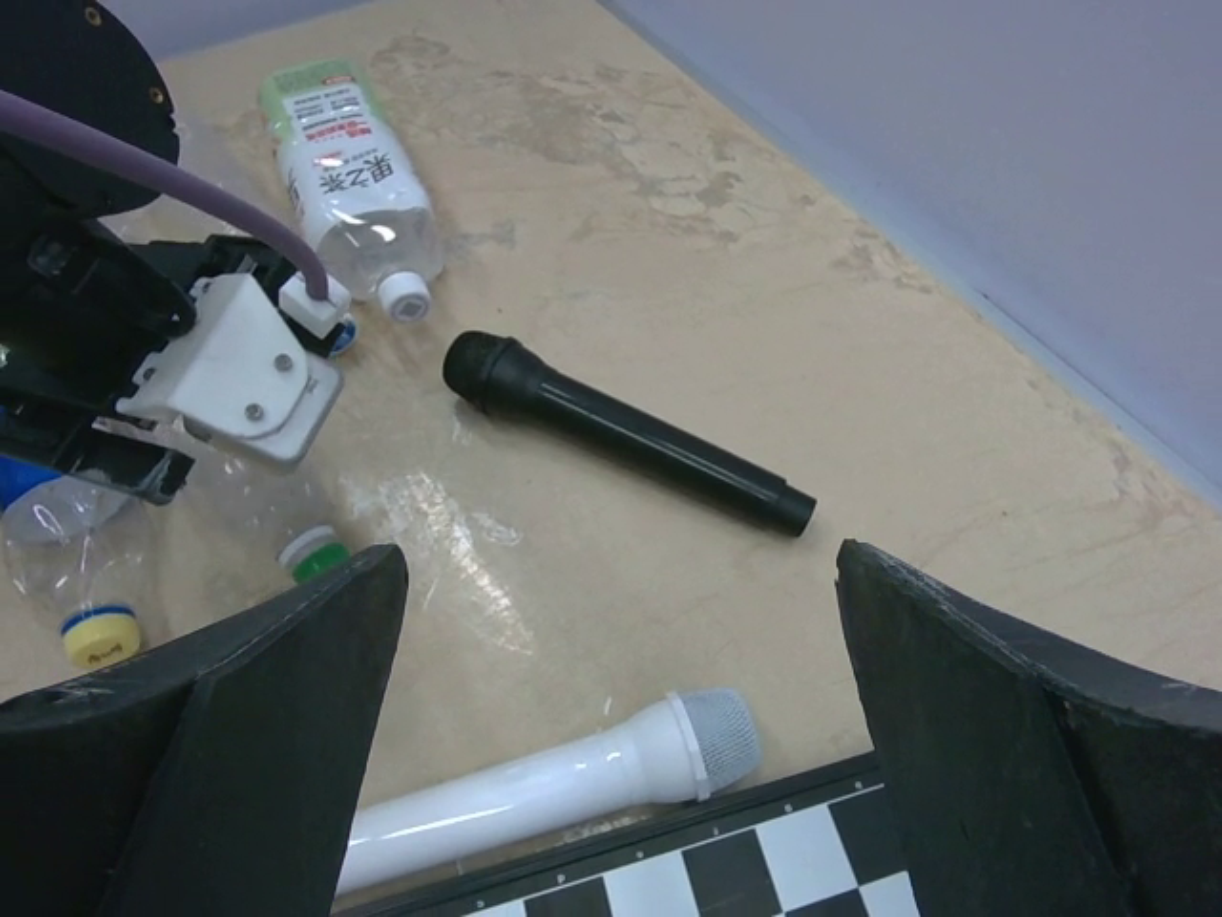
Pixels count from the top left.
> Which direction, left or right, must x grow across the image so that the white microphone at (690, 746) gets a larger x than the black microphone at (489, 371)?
right
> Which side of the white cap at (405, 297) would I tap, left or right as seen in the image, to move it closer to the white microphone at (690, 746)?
left
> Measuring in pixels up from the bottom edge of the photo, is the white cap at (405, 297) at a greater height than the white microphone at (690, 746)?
yes
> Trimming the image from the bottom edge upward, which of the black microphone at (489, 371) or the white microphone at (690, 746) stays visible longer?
the black microphone
